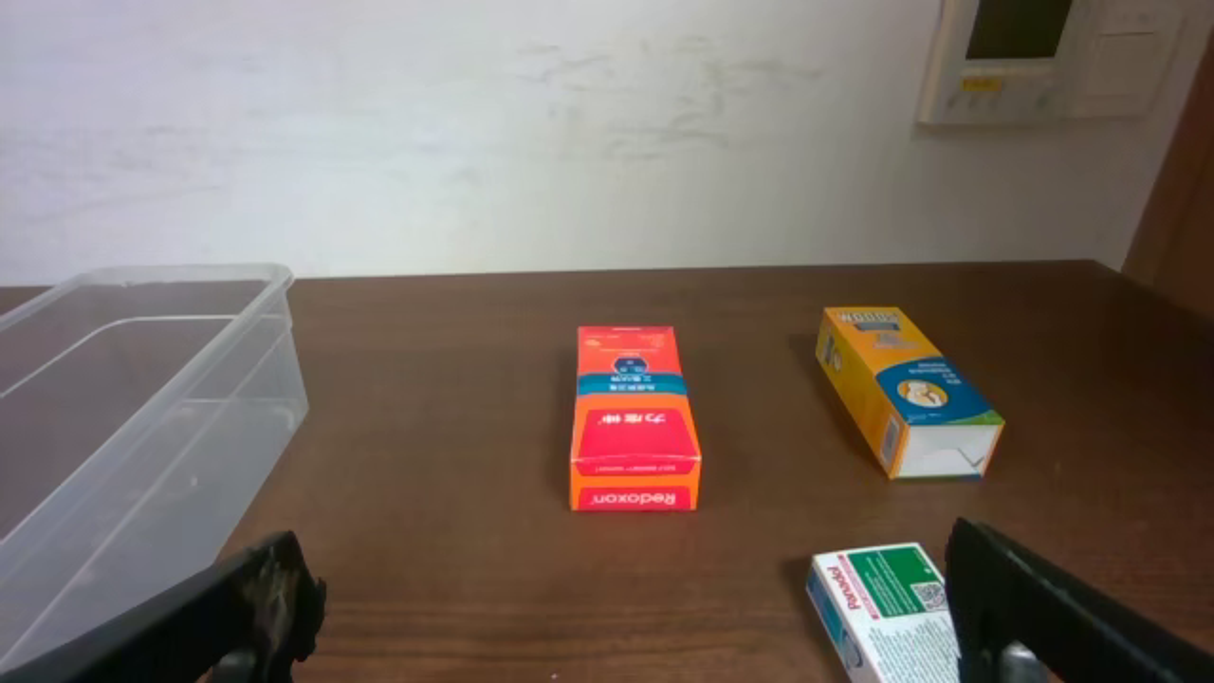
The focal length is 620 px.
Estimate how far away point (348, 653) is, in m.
0.27
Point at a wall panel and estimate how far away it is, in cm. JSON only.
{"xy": [1027, 55], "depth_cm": 54.4}
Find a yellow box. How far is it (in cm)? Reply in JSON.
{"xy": [907, 391], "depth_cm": 36.2}
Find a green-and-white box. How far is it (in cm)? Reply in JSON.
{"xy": [886, 608], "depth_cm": 25.4}
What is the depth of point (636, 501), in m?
0.33
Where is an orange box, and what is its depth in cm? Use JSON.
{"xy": [636, 416], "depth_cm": 34.8}
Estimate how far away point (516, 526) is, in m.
0.33
